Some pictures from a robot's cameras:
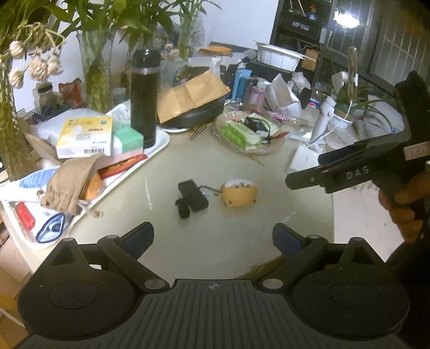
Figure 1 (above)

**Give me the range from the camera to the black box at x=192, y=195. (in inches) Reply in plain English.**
In camera coordinates, the black box at x=192, y=195 has a depth of 14.6 in.

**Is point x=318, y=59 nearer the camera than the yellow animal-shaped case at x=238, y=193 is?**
No

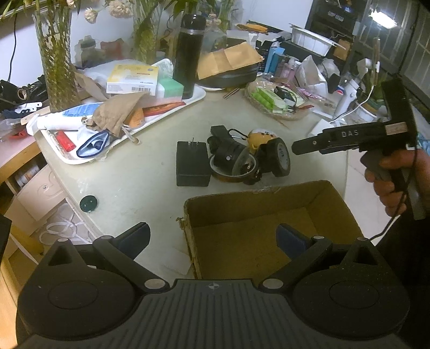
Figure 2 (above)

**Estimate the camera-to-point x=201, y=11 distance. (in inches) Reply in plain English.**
The camera is separated from point x=201, y=11 by 20.3 in.

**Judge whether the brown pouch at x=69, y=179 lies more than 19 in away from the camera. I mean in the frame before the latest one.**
No

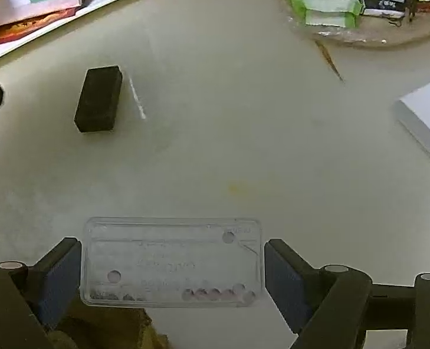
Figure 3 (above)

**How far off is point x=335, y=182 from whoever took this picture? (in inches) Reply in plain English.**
Looking through the camera, point x=335, y=182 is about 12.8 in away.

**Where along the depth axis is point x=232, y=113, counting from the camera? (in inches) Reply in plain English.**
Looking through the camera, point x=232, y=113 is about 14.7 in away.

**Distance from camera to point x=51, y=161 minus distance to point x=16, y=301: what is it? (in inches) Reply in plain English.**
Seen from the camera, point x=51, y=161 lies further off than point x=16, y=301 by about 11.2 in.

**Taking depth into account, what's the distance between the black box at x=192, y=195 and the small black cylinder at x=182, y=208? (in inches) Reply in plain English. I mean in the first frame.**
From the black box at x=192, y=195 to the small black cylinder at x=182, y=208 it is 1.5 in.

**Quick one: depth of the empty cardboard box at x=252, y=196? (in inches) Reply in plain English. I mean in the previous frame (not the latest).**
Looking through the camera, the empty cardboard box at x=252, y=196 is about 10.1 in away.

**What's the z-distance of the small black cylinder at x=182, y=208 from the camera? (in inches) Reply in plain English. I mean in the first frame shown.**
The distance between the lens and the small black cylinder at x=182, y=208 is 13.5 in.

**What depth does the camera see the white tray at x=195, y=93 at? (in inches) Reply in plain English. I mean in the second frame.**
From where the picture was taken, the white tray at x=195, y=93 is about 21.5 in away.

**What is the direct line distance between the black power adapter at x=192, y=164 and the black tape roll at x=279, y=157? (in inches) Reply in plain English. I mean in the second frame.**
A string stretched from the black power adapter at x=192, y=164 to the black tape roll at x=279, y=157 would measure 6.0 in.

